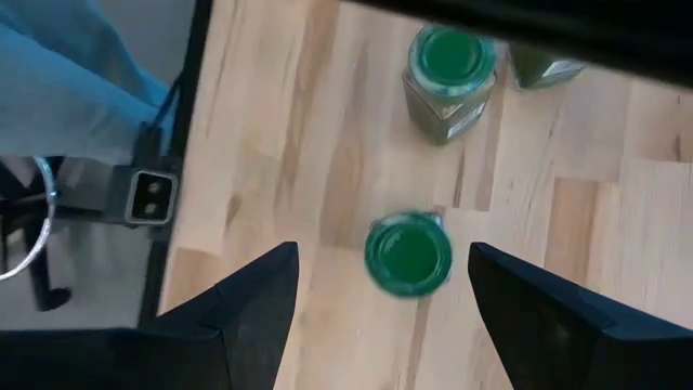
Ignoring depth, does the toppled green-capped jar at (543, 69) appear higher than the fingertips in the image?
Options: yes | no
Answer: yes
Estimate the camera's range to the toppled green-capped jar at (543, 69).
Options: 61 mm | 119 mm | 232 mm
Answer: 232 mm
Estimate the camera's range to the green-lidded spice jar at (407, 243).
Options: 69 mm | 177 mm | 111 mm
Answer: 177 mm
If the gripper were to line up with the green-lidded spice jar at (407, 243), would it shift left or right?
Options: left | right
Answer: right
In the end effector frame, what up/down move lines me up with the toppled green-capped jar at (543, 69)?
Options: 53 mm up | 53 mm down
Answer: 53 mm up
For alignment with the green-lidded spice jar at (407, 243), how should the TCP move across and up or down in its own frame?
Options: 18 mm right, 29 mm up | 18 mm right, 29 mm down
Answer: 18 mm right, 29 mm down
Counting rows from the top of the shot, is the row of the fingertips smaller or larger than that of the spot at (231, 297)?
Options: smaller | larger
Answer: smaller
